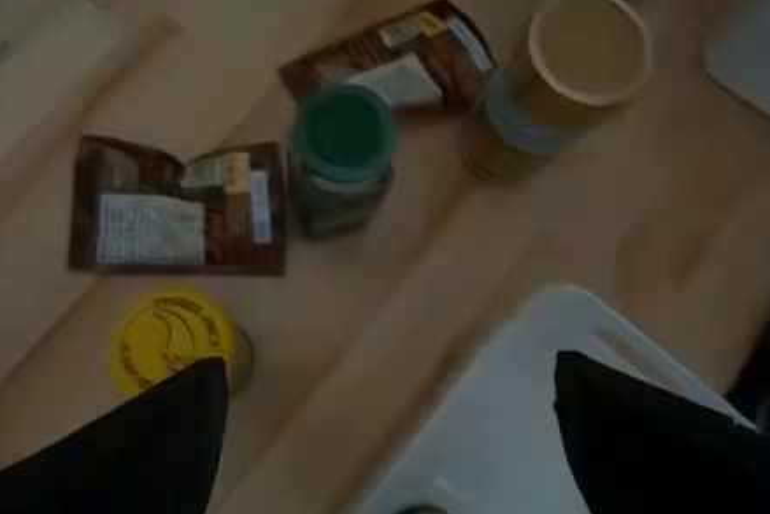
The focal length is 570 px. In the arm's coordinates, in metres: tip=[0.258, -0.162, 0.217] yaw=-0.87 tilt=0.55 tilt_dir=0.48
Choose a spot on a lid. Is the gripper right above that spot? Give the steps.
Lid: pixel (344, 132)
Spot straight below the gripper: (305, 383)
Error right in the picture ≈ 0.008 m
Error up in the picture ≈ 0.104 m
Picture right, in the arm's axes = (cos(yaw), sin(yaw)) = (cos(-0.87), sin(-0.87)) = (0.645, -0.764)
Picture up, in the arm's axes = (-sin(yaw), cos(yaw)) = (0.764, 0.645)
Move = error right × picture right + error up × picture up = 0.008 × (0.645, -0.764) + 0.104 × (0.764, 0.645) = (0.085, 0.061) m
New position = tip + move = (0.258, -0.162) + (0.085, 0.061) = (0.343, -0.101) m
Distance to move = √(0.085² + 0.061²) = 0.105 m
Lined up (within 0.02 m)? 0.105 ≥ 0.02, so no
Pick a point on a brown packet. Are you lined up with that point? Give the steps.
Brown packet: pixel (169, 218)
Spot straight below the gripper: (305, 383)
Error right in the picture ≈ -0.079 m
Error up in the picture ≈ 0.092 m
Picture right, in the arm's axes = (cos(yaw), sin(yaw)) = (cos(-0.87), sin(-0.87)) = (0.645, -0.764)
Picture up, in the arm's axes = (-sin(yaw), cos(yaw)) = (0.764, 0.645)
Move = error right × picture right + error up × picture up = -0.079 × (0.645, -0.764) + 0.092 × (0.764, 0.645) = (0.019, 0.120) m
New position = tip + move = (0.258, -0.162) + (0.019, 0.120) = (0.277, -0.042) m
Distance to move = √(0.019² + 0.120²) = 0.121 m
Lined up (within 0.02 m)? 0.121 ≥ 0.02, so no
